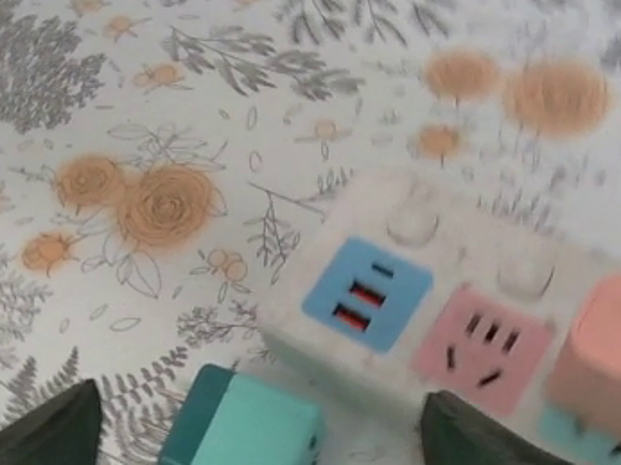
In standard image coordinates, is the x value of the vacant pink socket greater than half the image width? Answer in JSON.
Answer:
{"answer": "yes"}
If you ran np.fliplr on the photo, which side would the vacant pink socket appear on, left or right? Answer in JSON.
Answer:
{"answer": "left"}
